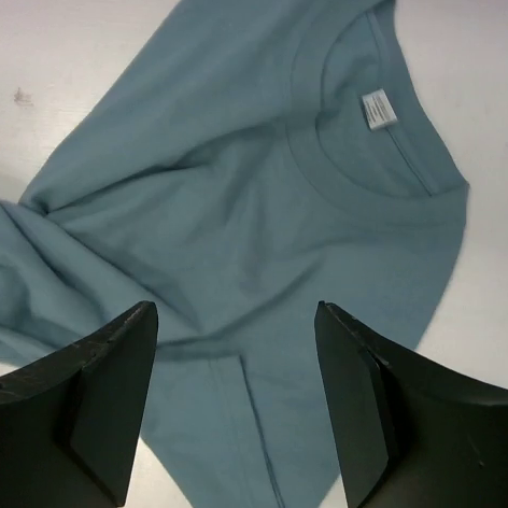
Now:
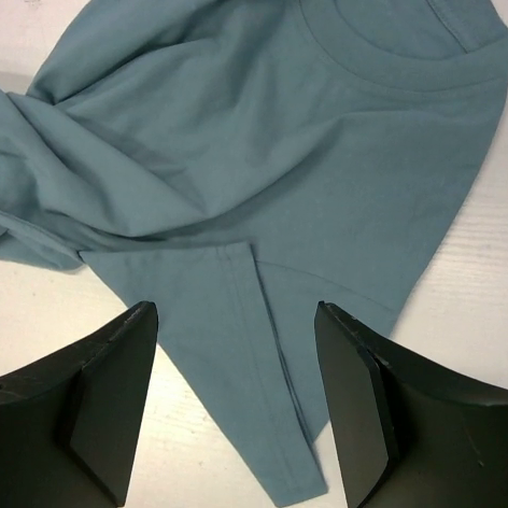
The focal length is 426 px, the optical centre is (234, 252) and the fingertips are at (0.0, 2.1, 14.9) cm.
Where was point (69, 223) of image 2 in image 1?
[62, 332]
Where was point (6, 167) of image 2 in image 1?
out of view
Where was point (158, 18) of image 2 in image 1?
[160, 150]
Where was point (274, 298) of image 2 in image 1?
[262, 407]
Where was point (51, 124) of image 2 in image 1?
[46, 238]
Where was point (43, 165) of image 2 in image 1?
[36, 276]
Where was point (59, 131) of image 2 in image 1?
[54, 245]
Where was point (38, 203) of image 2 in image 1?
[30, 312]
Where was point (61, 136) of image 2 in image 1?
[56, 249]
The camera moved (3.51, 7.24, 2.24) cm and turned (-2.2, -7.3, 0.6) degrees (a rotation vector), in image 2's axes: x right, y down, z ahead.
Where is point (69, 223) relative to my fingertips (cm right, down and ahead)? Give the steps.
In image 1: (62, 332)
Lens distortion: small
With the camera's turn undone = (62, 332) rotated by (2.2, 7.3, -0.6) degrees = (124, 314)
Parallax in y = 314 - 223 = 91 px
Pixels from centre = 314 - 252 = 62 px
Depth = (focal length × move down - pixels from centre × move ahead) / parallax = (426 × 7.24 - 62 × 2.24) / 91 = (3084.24 - 138.88) / 91 = 2945.36 / 91 = 32.4 cm
Right of the camera = (x - centre x) × depth / focal length = (69 - 234) × 32.4 / 426 = -12.5 cm
Down from the camera = (y - centre y) × depth / focal length = (223 - 252) × 32.4 / 426 = -2.2 cm
From the fingertips = (right, down, depth) - fingertips = (-12.5, -2.2, 32.4) - (0.0, 2.1, 14.9) = (-12.5, -4.3, 17.5) cm
Between the fingers? no
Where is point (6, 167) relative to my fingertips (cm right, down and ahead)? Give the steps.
In image 1: out of view, so can't triangulate
Estimated depth ≈ 31.2 cm
Right of the camera = (x - centre x) × depth / focal length = (6 - 234) × 31.2 / 426 = -16.7 cm
Down from the camera = (y - centre y) × depth / focal length = (167 - 252) × 31.2 / 426 = -6.2 cm
From the fingertips = (right, down, depth) - fingertips = (-16.7, -6.2, 31.2) - (0.0, 2.1, 14.9) = (-16.7, -8.3, 16.3) cm
Between the fingers? no
